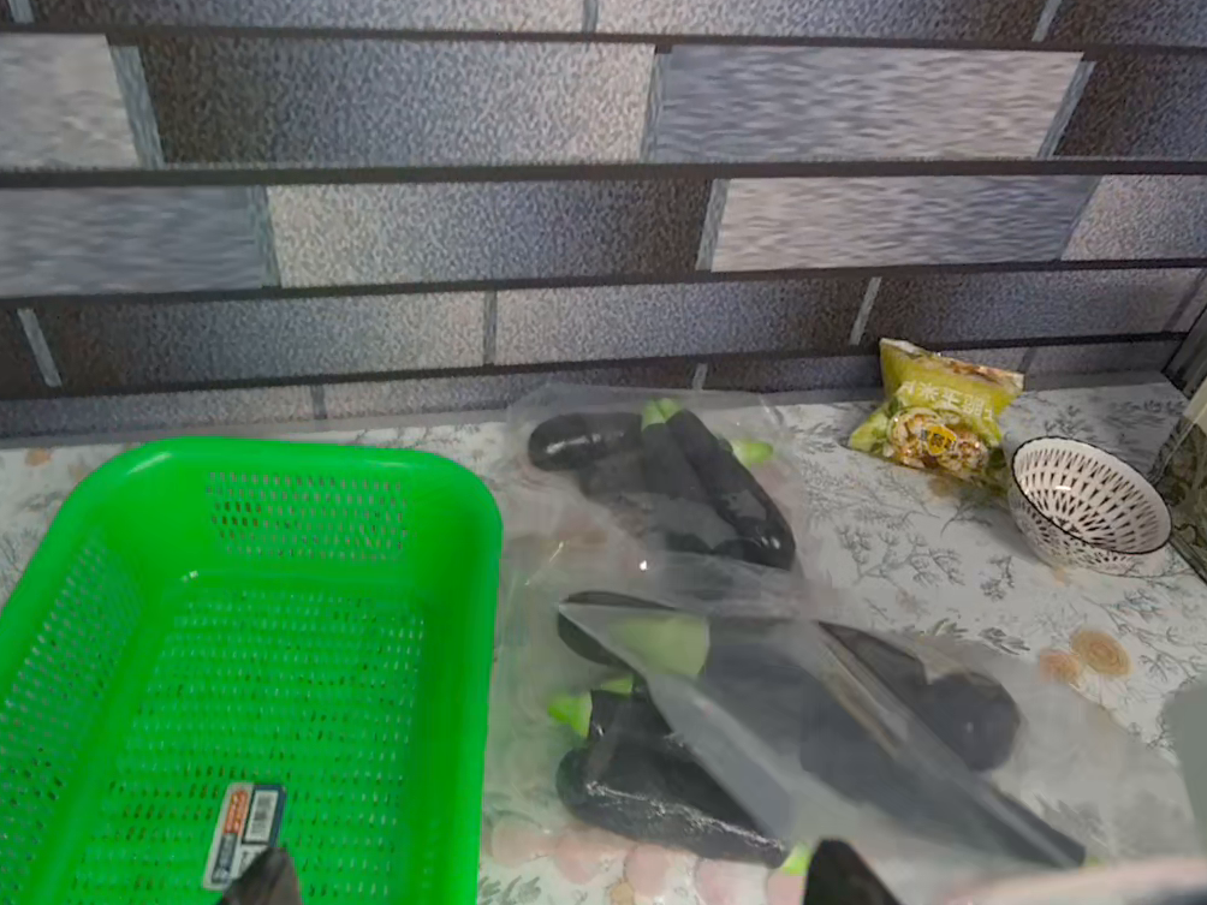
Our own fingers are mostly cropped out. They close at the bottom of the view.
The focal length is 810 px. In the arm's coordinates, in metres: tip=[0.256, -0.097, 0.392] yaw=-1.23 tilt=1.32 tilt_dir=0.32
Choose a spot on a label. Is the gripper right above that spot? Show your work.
Label: at (261, 802)
Where the gripper would land: below the image
Error right in the image ≈ -0.135 m
Error up in the image ≈ 0.177 m
Image right, in the arm's axes = (cos(yaw), sin(yaw)) = (cos(-1.23), sin(-1.23)) = (0.334, -0.942)
Image up, in the arm's axes = (-sin(yaw), cos(yaw)) = (0.942, 0.334)
Move = error right × image right + error up × image up = -0.135 × (0.334, -0.942) + 0.177 × (0.942, 0.334) = (0.122, 0.186) m
Target = tip + move = (0.256, -0.097) + (0.122, 0.186) = (0.378, 0.089) m
Distance to move = √(0.122² + 0.186²) = 0.222 m
Lined up (within 0.02 m)? 0.222 ≥ 0.02, so no
